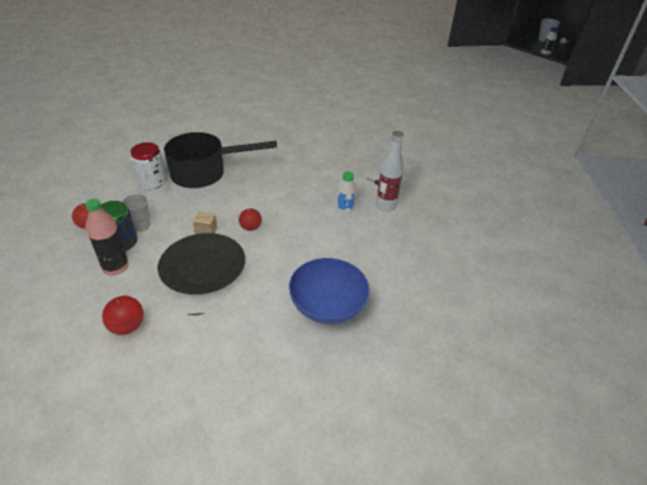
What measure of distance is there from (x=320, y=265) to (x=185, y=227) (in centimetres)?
40.0

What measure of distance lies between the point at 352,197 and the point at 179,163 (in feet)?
1.641

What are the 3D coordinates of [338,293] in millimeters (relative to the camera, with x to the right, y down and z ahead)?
(32, 118, 1088)

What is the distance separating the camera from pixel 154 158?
1300 millimetres

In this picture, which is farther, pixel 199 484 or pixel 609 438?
pixel 609 438

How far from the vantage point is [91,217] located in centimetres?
99.9

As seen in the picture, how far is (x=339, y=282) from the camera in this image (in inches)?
43.32

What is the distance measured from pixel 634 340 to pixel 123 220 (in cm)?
117.9

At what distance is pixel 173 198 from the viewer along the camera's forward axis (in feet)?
4.363

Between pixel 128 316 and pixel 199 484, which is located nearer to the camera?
pixel 199 484

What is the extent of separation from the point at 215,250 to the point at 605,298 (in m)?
0.937

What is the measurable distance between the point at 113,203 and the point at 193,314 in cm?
35.7

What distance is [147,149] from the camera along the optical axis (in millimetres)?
1305

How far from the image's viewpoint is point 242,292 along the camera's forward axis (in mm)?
1083

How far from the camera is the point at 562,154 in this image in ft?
5.204

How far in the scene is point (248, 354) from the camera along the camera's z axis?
0.962m

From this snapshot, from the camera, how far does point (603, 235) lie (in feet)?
4.222

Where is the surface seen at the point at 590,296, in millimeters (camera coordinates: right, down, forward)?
(620, 125, 1124)

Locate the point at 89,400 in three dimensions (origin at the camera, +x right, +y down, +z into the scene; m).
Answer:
(-0.443, 0.298, 0.872)

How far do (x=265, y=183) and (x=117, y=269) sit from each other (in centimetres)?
50.4
